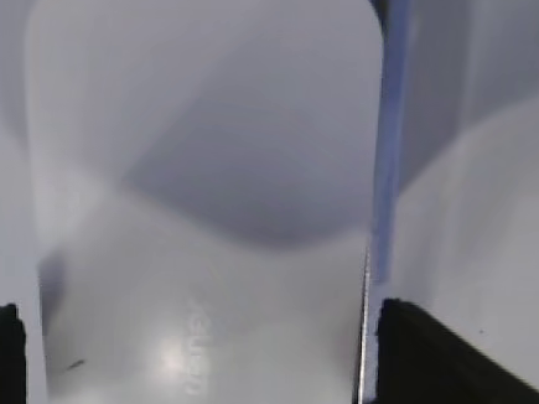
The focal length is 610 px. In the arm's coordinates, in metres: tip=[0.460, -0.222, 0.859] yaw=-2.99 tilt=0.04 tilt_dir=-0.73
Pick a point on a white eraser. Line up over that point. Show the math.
White eraser: pixel (202, 226)
Where the gripper would land: (197, 341)
Gap right in the picture: about 0.001 m
Gap up in the picture: about 0.025 m
Picture right, in the arm's axes = (cos(yaw), sin(yaw)) = (cos(-2.99), sin(-2.99)) = (-0.989, -0.151)
Picture up, in the arm's axes = (-sin(yaw), cos(yaw)) = (0.151, -0.989)
Move = gap right * picture right + gap up * picture up = 0.001 * (-0.989, -0.151) + 0.025 * (0.151, -0.989) = (0.003, -0.025) m
Goal = tip + move = (0.460, -0.222) + (0.003, -0.025) = (0.463, -0.247) m
Length of the move = sqrt(0.003^2 + (-0.025)^2) = 0.025 m
Lined up to begin with (within 0.02 m)? 0.025 >= 0.02, so no
